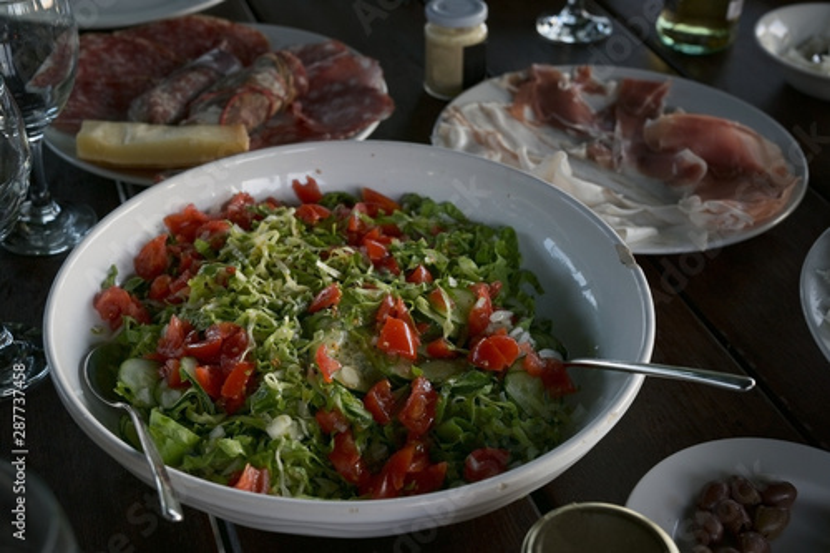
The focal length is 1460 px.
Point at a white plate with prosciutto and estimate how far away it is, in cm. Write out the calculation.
Pixel: (638, 151)
Edge pixels: (449, 105), (800, 195)
Apparent size = sqrt((800 - 449)**2 + (195 - 105)**2) = 362 px
Actual size ~ 27.2 cm
Distance = focal length * actual size / apparent size = 1460 * 27.2 / 362 = 109.7 cm
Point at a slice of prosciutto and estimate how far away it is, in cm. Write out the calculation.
Pixel: (726, 160)
Edge pixels: (651, 120), (787, 195)
Apparent size = sqrt((787 - 651)**2 + (195 - 120)**2) = 155 px
Actual size ~ 11.5 cm
Distance = focal length * actual size / apparent size = 1460 * 11.5 / 155 = 108.3 cm
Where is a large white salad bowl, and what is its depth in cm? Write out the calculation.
Pixel: (468, 181)
Edge pixels: (45, 321), (653, 311)
Apparent size = sqrt((653 - 45)**2 + (321 - 311)**2) = 608 px
Actual size ~ 37.6 cm
Distance = focal length * actual size / apparent size = 1460 * 37.6 / 608 = 90.3 cm
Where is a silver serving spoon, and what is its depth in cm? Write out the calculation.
Pixel: (669, 372)
Edge pixels: (565, 361), (754, 384)
Apparent size = sqrt((754 - 565)**2 + (384 - 361)**2) = 190 px
Actual size ~ 10.4 cm
Distance = focal length * actual size / apparent size = 1460 * 10.4 / 190 = 79.9 cm
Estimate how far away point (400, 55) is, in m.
1.274
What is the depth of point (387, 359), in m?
0.840
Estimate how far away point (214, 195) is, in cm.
96.5
